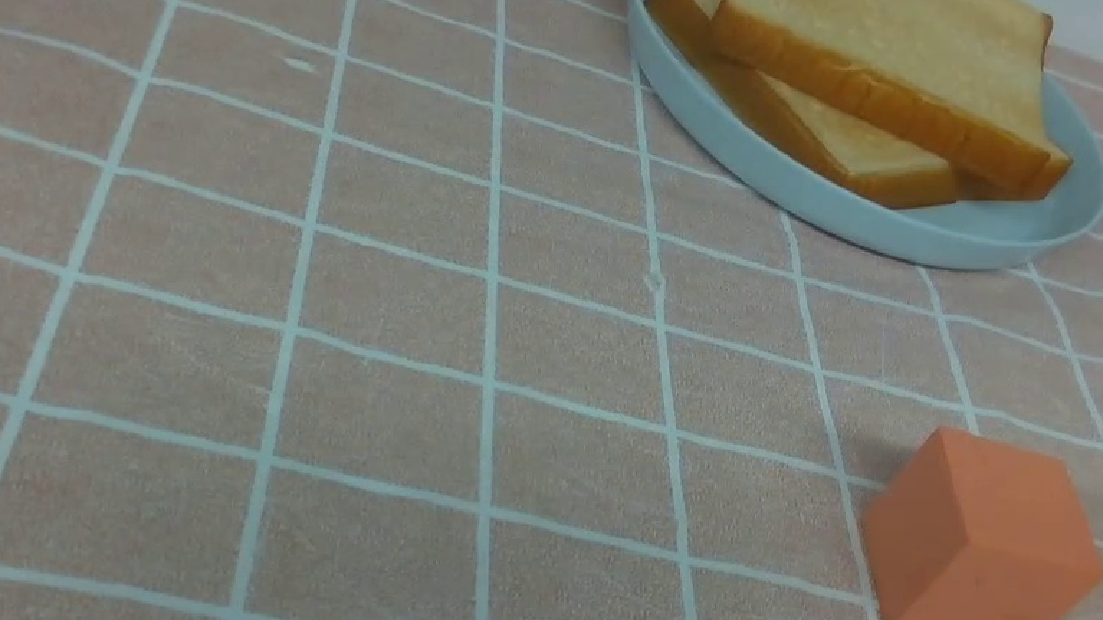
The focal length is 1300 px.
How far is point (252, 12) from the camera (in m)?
0.364
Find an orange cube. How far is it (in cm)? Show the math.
Pixel: (972, 540)
Endpoints: (863, 516), (1100, 579)
Apparent span = √((1100 − 863)² + (579 − 516)²) = 245 px
True span ≈ 5.6 cm
Depth = focal length × true span / apparent span = 1300 × 5.6 / 245 = 29.7 cm
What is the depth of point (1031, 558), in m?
0.282
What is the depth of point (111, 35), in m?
0.331
